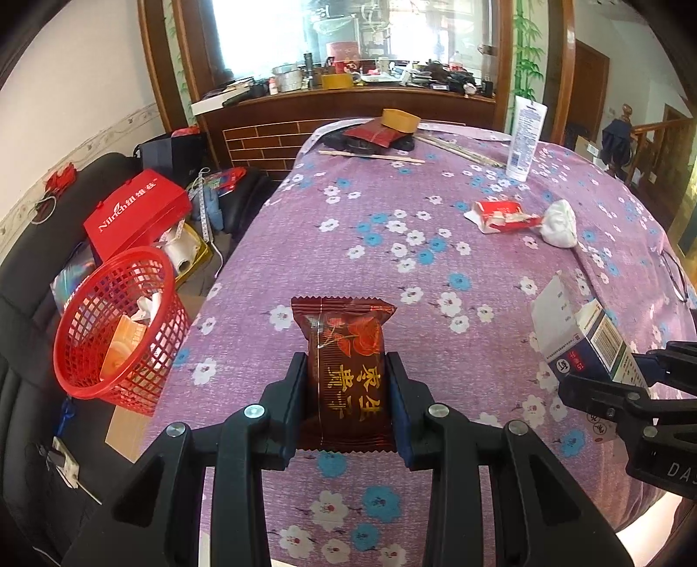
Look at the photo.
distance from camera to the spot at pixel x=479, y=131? 55 cm
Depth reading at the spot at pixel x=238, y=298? 25 cm
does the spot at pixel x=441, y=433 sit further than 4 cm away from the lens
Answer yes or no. Yes
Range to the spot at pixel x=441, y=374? 19 cm
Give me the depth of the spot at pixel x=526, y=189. 35 cm
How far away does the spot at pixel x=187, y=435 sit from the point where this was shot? 6 cm
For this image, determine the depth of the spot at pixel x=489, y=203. 31 cm
